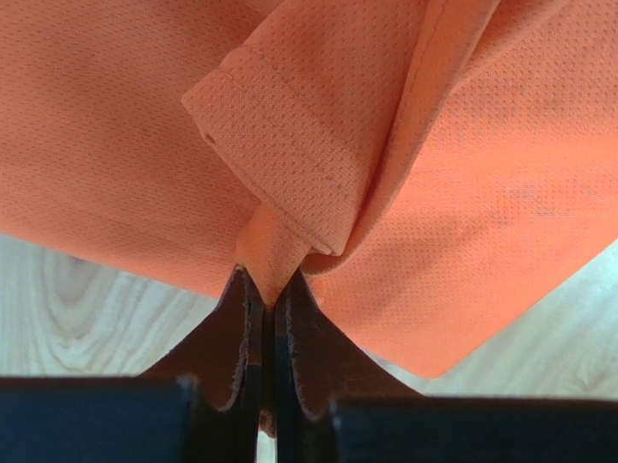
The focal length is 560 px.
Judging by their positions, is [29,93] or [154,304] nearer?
[29,93]

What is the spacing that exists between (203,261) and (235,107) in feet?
0.233

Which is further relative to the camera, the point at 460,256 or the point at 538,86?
the point at 460,256

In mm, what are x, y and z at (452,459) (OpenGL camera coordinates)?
(8, -13, -32)

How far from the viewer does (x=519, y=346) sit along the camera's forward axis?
0.711 feet

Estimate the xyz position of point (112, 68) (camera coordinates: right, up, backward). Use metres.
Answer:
(-0.047, 0.039, -0.129)

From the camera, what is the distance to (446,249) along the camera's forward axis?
0.156m

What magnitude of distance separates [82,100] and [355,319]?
97 millimetres

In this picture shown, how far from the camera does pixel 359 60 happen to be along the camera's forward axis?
0.353ft

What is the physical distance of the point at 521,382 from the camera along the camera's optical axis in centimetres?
23.0

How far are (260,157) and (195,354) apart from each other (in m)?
0.041

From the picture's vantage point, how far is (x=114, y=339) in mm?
198

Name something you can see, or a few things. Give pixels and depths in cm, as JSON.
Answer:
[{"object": "orange t-shirt", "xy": [39, 59], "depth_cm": 12.6}]

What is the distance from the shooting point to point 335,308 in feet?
0.534

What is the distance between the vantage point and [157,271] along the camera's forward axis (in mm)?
169

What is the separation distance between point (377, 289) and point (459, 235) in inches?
1.09

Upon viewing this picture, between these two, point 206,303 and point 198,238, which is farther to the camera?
point 206,303

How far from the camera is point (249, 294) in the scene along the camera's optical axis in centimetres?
11.6
